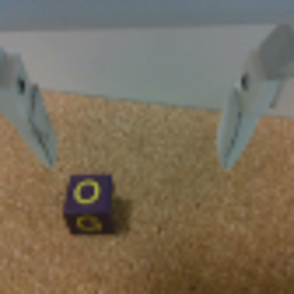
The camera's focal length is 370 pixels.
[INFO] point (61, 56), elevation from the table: 2.9 cm
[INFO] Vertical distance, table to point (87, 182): 3.4 cm
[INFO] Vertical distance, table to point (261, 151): 0.0 cm
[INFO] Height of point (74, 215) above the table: 3.1 cm
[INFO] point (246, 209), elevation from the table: 0.0 cm
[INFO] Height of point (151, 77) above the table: 1.8 cm
